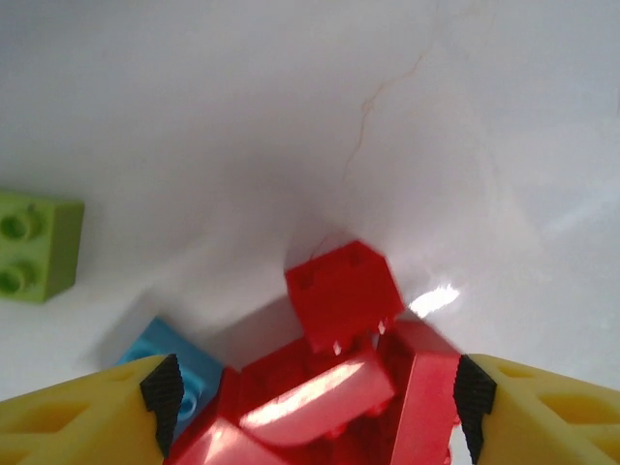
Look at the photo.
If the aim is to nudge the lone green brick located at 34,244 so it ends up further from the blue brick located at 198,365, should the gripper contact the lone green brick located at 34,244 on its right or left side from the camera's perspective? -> right
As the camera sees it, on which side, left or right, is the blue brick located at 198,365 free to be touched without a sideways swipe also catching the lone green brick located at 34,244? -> right
